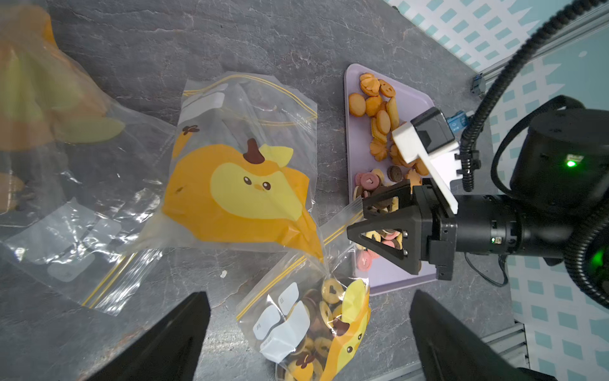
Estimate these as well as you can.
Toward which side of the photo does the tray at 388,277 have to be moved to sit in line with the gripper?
left
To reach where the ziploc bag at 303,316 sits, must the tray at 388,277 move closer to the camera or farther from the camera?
closer
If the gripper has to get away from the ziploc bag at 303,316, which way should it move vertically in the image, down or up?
up
